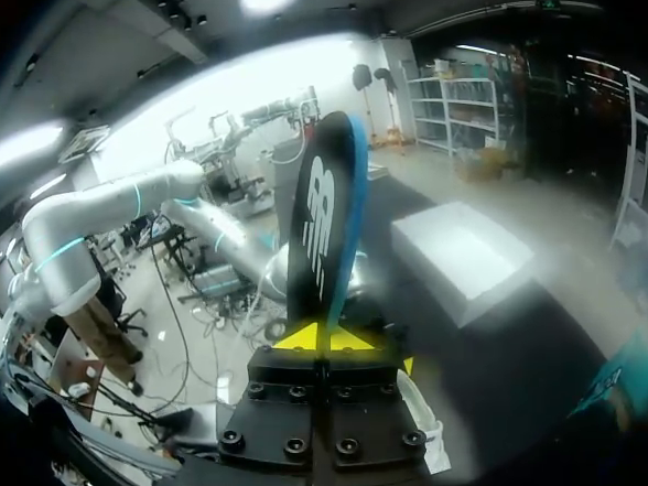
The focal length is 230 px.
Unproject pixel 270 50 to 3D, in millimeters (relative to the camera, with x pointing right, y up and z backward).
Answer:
(-992, 3505, -3080)

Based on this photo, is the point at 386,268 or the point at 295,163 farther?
the point at 295,163

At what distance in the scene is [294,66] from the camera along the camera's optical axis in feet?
11.056

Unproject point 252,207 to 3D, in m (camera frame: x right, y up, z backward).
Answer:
(-0.993, 0.489, -3.124)

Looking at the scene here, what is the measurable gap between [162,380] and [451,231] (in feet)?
6.828

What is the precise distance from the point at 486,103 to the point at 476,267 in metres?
3.217

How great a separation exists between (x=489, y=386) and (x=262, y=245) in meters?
0.610

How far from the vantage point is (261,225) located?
9.657 ft

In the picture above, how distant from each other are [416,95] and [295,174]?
4.047 meters

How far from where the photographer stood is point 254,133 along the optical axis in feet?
12.463

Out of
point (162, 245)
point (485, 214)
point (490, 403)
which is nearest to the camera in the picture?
point (490, 403)

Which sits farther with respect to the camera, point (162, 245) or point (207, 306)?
point (162, 245)

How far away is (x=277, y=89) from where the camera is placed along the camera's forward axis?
3528 mm

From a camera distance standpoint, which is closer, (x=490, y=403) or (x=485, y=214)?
(x=490, y=403)

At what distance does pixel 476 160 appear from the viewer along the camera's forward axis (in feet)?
7.936

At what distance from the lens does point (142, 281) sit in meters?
2.635

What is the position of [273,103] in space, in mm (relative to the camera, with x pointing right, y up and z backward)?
(-315, 869, -1240)

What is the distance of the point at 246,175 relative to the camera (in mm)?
4134

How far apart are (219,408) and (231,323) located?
0.893m

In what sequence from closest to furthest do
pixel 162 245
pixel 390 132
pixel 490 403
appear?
pixel 490 403 → pixel 162 245 → pixel 390 132

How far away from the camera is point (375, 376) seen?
72 mm

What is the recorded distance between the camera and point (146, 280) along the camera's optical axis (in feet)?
8.615

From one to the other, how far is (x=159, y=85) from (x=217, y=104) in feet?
4.512
